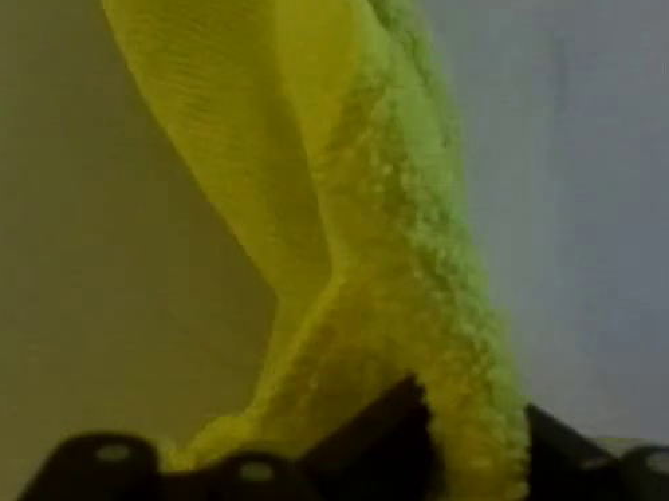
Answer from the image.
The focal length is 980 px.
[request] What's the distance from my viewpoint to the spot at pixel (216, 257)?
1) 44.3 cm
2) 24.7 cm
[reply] 2
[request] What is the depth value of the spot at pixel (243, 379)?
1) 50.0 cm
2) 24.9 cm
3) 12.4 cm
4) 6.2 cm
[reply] 2
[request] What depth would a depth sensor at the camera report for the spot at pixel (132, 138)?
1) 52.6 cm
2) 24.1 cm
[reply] 2
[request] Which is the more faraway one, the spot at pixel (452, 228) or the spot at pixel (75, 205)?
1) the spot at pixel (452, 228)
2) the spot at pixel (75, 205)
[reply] 2
